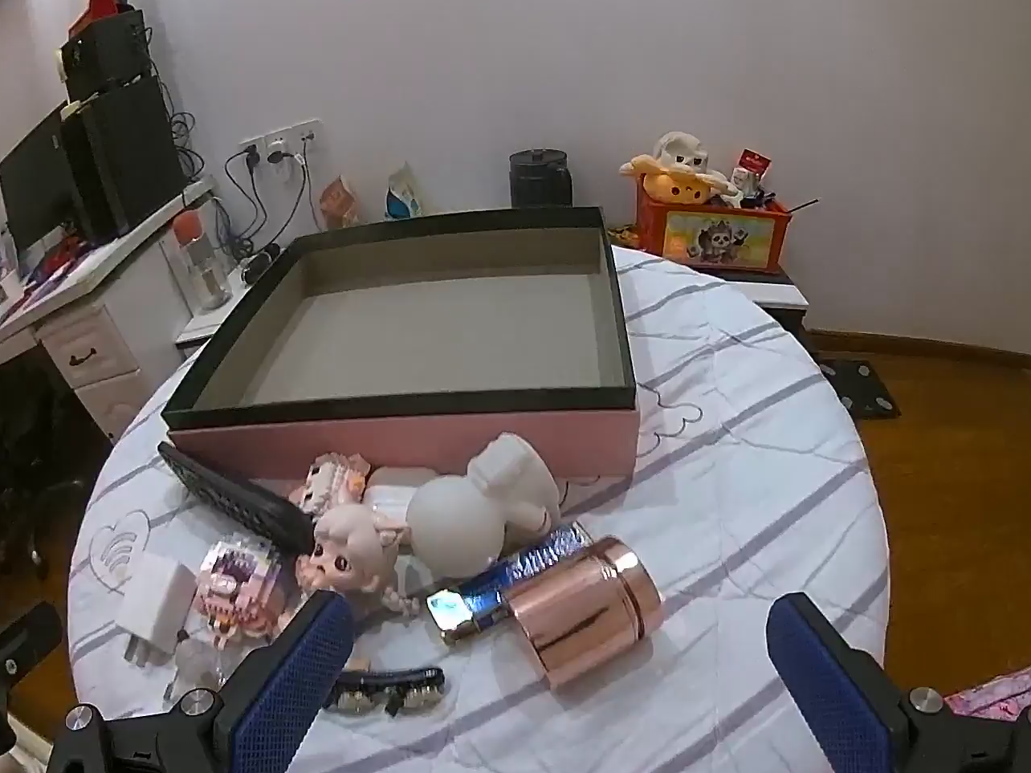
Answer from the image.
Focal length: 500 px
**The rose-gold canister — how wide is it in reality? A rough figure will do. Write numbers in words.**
Fifty-two millimetres

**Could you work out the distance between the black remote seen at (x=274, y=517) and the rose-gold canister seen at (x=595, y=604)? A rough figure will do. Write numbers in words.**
One hundred forty-six millimetres

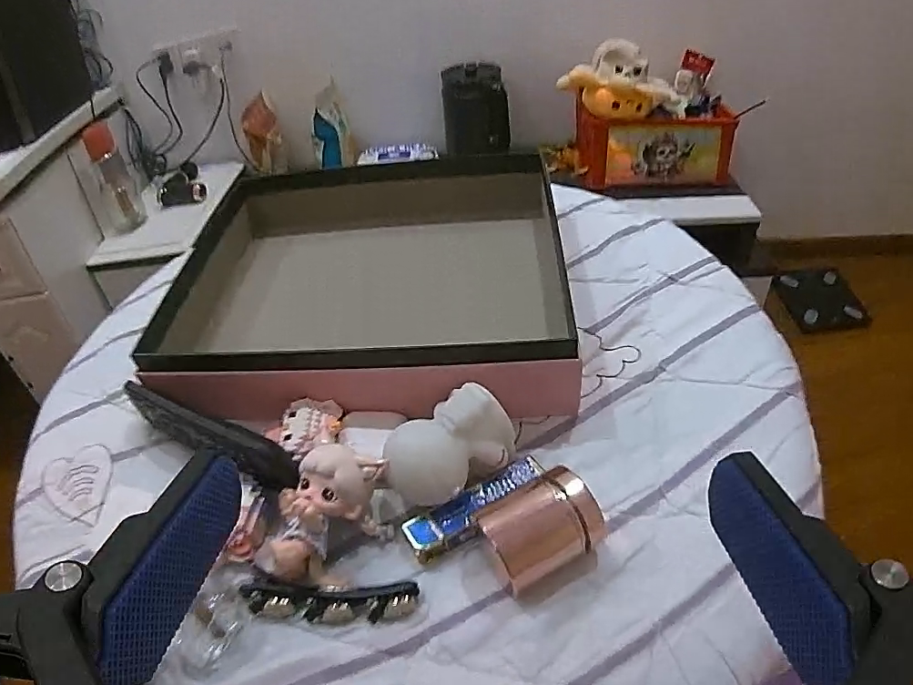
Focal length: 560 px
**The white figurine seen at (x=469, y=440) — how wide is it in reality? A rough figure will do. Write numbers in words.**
Thirty-seven millimetres

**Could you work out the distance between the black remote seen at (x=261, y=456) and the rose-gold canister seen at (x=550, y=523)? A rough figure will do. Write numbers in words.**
One hundred forty-nine millimetres

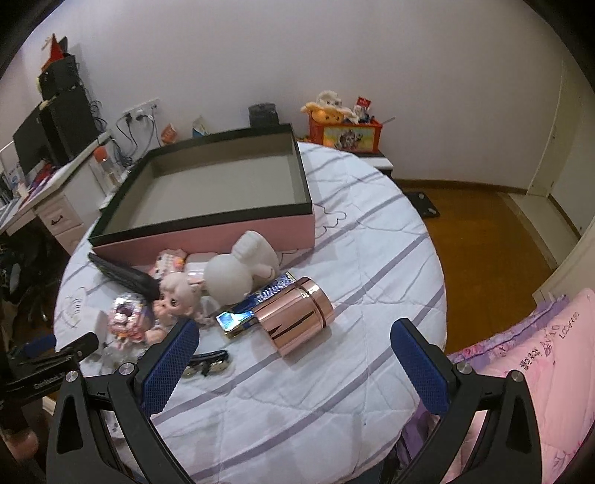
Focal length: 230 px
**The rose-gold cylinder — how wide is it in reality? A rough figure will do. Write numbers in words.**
Fifty-one millimetres

